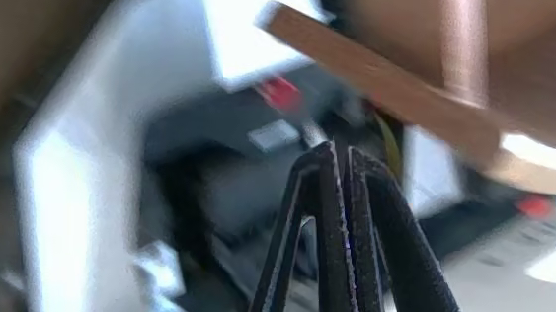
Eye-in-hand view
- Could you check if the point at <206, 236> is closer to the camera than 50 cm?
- No.
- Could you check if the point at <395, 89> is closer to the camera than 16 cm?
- No.
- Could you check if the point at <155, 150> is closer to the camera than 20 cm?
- No.
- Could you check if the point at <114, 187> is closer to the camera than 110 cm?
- Yes.
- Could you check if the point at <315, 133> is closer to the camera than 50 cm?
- No.
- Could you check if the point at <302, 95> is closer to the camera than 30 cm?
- No.
